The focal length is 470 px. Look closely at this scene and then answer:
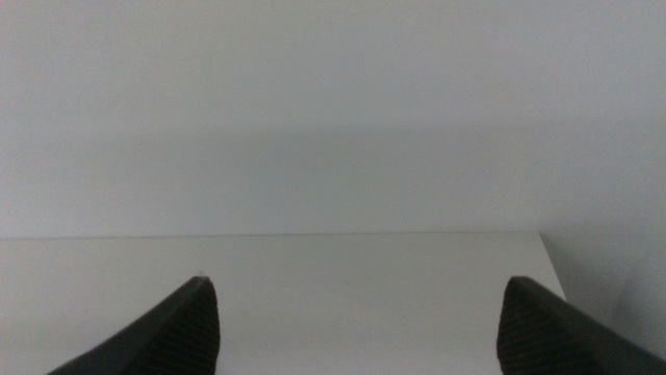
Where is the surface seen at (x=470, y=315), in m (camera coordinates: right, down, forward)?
(0.161, 0.150, 0.554)

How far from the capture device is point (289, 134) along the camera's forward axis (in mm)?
593

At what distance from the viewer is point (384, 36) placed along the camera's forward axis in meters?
0.518

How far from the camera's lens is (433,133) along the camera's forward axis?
58.1 cm

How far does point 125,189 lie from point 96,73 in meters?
0.168

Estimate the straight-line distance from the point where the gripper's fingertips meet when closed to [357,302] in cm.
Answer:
47.1

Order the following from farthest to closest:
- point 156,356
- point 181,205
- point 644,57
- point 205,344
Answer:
point 181,205, point 644,57, point 205,344, point 156,356

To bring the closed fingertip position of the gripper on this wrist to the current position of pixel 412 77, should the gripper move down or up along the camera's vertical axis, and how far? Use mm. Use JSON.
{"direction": "up", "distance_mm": 157}

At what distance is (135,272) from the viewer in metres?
0.624

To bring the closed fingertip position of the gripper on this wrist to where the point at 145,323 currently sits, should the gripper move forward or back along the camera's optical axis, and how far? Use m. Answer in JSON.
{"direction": "back", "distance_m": 0.027}

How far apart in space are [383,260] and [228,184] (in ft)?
0.766

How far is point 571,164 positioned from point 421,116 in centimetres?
20.1

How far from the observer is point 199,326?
0.104 meters

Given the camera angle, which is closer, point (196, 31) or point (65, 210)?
point (196, 31)

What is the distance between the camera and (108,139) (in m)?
0.607

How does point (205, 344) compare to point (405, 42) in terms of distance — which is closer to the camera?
point (205, 344)

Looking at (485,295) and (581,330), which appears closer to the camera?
(581,330)

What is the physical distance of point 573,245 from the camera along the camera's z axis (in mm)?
669

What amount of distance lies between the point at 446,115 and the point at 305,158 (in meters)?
0.186

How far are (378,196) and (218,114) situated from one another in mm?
235

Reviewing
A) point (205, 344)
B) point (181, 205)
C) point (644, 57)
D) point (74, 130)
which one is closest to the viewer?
point (205, 344)

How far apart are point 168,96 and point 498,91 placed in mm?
389

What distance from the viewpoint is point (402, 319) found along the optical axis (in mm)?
552

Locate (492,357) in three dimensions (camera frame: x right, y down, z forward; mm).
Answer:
(171, 183, 506)

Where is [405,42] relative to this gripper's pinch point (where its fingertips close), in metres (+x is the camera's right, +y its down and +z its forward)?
(0.073, -0.191, 0.401)

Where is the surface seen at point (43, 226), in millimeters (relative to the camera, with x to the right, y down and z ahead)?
(-433, 59, 707)

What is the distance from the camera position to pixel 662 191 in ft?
1.986
